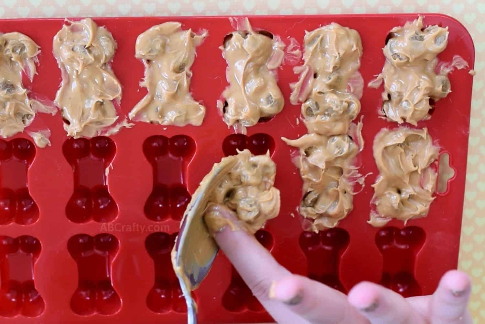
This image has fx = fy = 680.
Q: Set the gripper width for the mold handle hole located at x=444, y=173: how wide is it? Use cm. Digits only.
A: 0.9
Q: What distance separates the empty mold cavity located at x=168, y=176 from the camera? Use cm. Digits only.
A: 36.4
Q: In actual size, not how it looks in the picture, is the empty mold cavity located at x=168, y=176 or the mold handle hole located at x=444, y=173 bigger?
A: empty mold cavity
